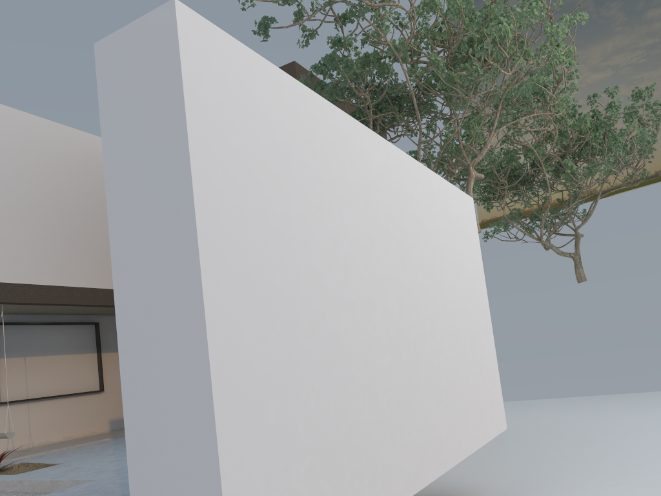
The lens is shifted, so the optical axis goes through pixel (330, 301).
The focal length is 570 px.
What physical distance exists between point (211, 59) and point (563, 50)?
24.3 ft

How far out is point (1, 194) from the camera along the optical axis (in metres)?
9.48

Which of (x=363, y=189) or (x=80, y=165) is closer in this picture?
(x=363, y=189)

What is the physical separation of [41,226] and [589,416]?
10.2 metres

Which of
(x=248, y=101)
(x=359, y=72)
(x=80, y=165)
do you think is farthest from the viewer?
(x=80, y=165)

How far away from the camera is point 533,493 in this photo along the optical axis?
556 centimetres

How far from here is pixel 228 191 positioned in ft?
7.73

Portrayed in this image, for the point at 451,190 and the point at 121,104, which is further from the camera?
the point at 451,190

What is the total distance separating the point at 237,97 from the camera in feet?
8.27

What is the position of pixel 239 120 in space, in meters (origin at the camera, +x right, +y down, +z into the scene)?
(-0.40, -0.80, 2.51)

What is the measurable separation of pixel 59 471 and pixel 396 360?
392 cm

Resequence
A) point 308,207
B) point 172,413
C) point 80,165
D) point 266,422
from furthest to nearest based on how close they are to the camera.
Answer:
point 80,165 → point 308,207 → point 266,422 → point 172,413

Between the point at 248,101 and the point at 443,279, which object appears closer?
the point at 248,101

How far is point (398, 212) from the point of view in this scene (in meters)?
4.00

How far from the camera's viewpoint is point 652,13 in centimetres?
1650

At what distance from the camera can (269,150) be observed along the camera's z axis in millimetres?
2677

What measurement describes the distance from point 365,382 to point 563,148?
1179cm

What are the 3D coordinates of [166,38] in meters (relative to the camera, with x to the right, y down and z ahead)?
(-0.65, -1.05, 2.27)

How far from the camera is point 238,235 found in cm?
237

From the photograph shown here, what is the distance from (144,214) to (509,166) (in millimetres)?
11396

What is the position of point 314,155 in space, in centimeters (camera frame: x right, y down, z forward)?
(-9, -78, 305)

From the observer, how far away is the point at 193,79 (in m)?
2.27

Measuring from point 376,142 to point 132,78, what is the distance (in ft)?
6.12
